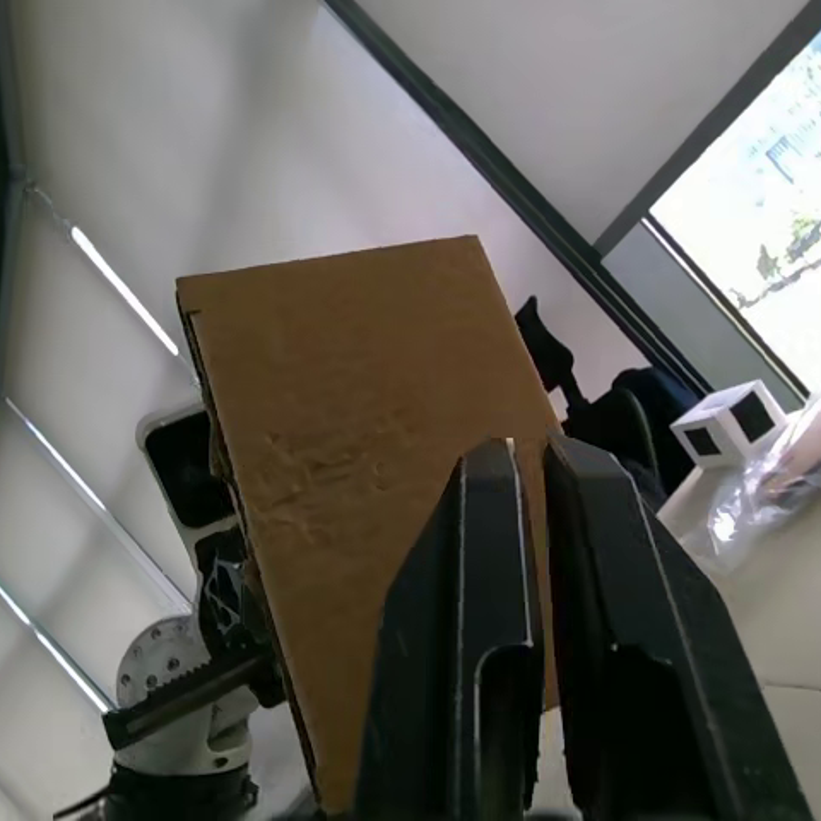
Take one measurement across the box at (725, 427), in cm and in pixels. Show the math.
True size ≈ 11.6 cm
Edge pixels: (690, 456), (769, 393)
Size in pixels = √((769 − 690)² + (456 − 393)²) = 101 px
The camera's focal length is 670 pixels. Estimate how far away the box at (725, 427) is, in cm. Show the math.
Distance from the camera = focal length × true size ÷ size in pixels = 670 × 11.6 ÷ 101 = 77.0 cm
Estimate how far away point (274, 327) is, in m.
0.13
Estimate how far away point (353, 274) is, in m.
0.14
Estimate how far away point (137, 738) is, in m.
0.19
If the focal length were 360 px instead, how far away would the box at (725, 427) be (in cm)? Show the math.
Distance from the camera = focal length × true size ÷ size in pixels = 360 × 11.6 ÷ 101 = 41.3 cm
